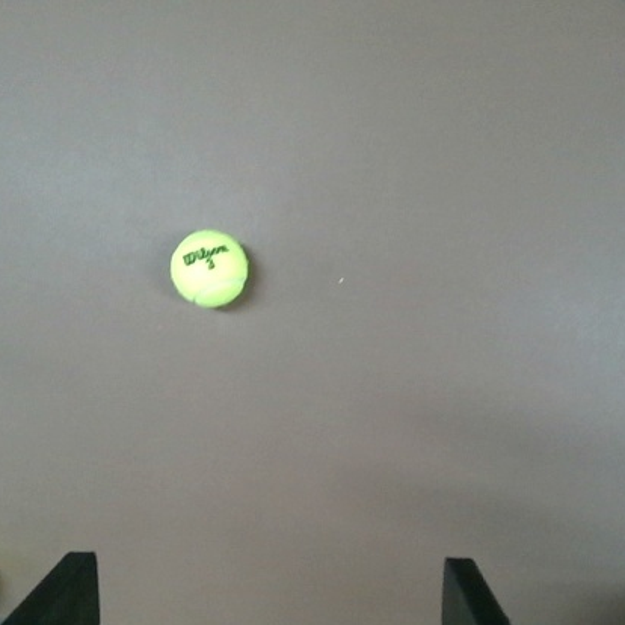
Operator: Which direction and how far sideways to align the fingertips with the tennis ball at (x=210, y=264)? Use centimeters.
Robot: About 7.5 cm left.
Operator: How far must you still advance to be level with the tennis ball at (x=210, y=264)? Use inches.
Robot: 13.9 in or so.
